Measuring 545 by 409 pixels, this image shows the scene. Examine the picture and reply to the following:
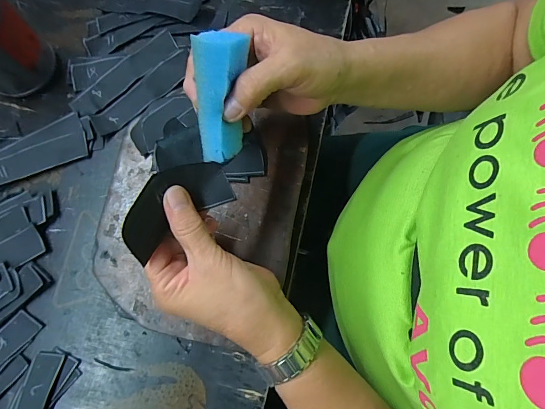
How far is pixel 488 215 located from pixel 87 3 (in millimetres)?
453

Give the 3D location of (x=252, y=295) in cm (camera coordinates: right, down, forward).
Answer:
(-1.3, 6.0, 22.1)

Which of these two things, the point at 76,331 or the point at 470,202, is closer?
the point at 470,202

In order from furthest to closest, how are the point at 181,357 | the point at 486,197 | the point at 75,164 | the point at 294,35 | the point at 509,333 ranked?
the point at 75,164 → the point at 181,357 → the point at 294,35 → the point at 486,197 → the point at 509,333

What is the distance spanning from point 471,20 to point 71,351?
1.499ft

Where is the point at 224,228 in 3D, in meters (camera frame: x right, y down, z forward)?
(-0.044, 0.022, 0.302)

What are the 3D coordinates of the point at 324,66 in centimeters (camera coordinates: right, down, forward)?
(3.5, -9.3, 22.6)

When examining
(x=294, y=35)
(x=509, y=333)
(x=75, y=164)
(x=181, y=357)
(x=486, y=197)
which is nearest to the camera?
(x=509, y=333)

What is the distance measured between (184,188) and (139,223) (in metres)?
0.037

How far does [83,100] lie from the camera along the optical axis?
0.347 m

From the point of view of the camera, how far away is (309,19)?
14.63 inches

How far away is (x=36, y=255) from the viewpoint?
1.020ft

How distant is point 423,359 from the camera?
0.212 meters

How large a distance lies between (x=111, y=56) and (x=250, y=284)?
297mm

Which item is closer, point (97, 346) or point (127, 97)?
point (97, 346)

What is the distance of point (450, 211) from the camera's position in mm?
212

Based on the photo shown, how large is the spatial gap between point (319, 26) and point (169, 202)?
271 millimetres

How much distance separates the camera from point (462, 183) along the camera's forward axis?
21.0 cm

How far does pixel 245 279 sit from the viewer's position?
0.733 ft

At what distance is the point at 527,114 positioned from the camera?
0.613 ft

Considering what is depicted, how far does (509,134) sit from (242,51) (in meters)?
0.166

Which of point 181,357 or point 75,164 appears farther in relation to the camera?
point 75,164

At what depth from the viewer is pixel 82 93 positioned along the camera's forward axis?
1.146 feet
